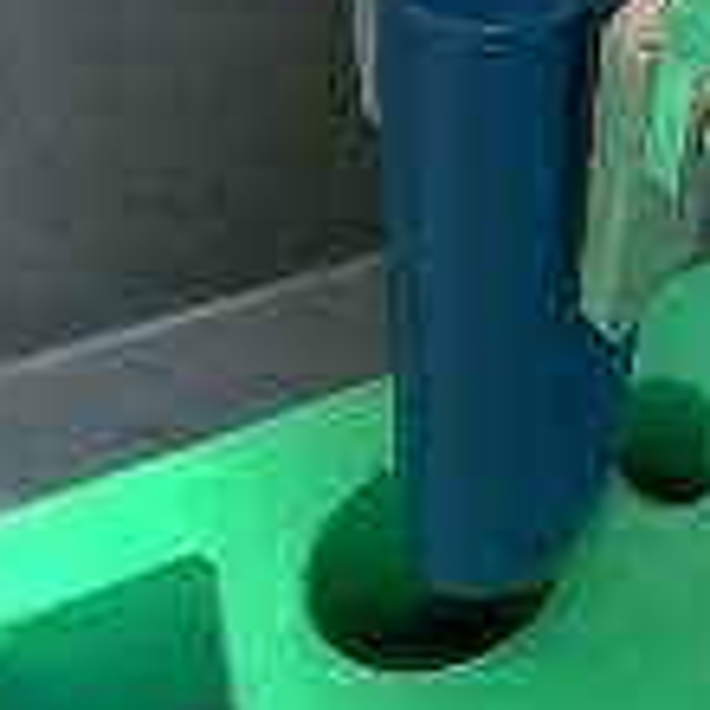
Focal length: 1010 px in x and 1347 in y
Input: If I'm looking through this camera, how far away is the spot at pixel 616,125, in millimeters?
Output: Approximately 113 millimeters.
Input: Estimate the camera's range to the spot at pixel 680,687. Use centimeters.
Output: Approximately 18.7 centimeters.
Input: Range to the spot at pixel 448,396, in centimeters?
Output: Approximately 15.1 centimeters.
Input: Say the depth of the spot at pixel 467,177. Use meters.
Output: Approximately 0.124 meters.
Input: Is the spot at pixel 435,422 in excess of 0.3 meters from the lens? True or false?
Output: False.
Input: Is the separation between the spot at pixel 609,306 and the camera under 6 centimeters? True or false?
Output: False.
